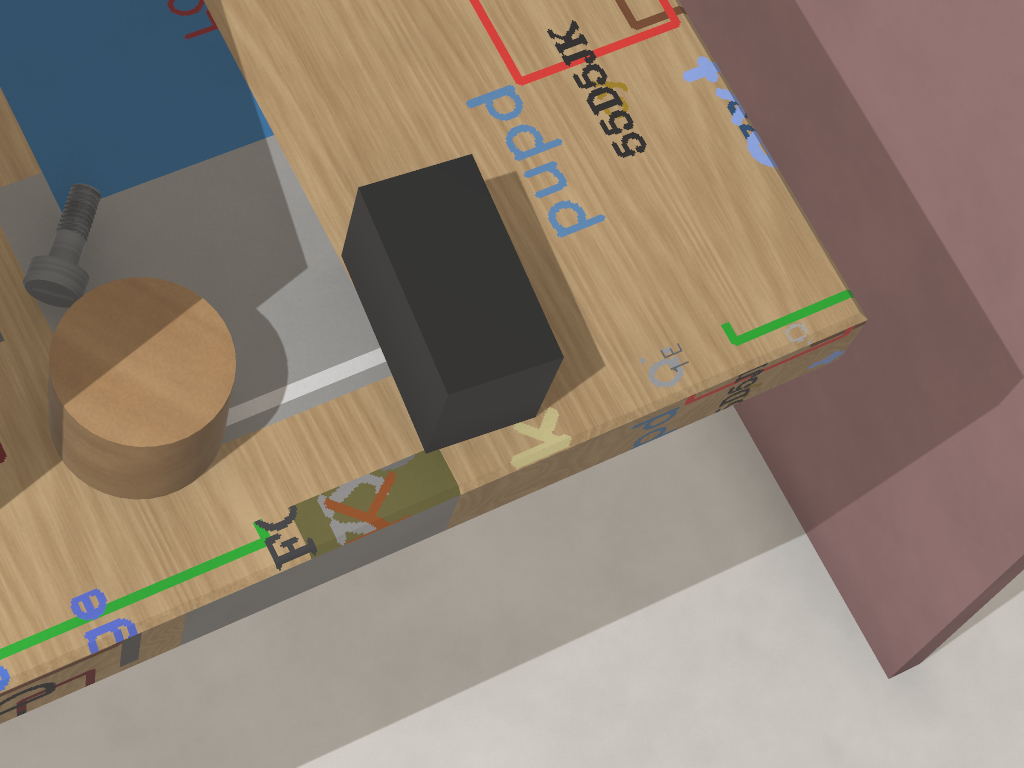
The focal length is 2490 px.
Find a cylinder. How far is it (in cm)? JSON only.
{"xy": [140, 387], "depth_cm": 57.3}
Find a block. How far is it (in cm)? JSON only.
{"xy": [449, 303], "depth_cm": 59.1}
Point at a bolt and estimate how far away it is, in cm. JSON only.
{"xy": [65, 252], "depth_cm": 60.8}
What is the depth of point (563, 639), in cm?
128.7
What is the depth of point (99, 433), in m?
0.567
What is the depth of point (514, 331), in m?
0.591
